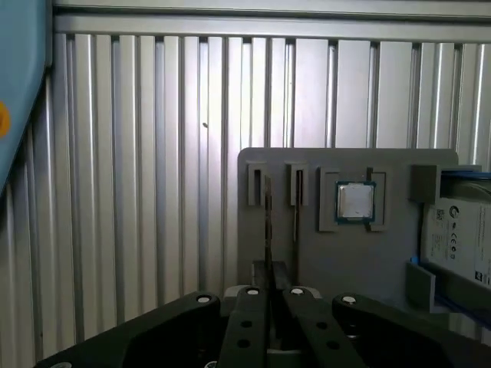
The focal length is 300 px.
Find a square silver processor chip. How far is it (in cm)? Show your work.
Pixel: (355, 195)
Opposite edges: (354, 219), (356, 183)
Size in the image = √((356 - 354)² + (219 - 183)²) = 36 px
Actual size ≈ 3.3 cm
Distance = focal length · actual size / size in the image = 300 · 3.3 / 36 = 27.5 cm
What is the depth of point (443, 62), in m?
0.280
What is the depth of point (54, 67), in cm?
27.1
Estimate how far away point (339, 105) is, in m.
0.281
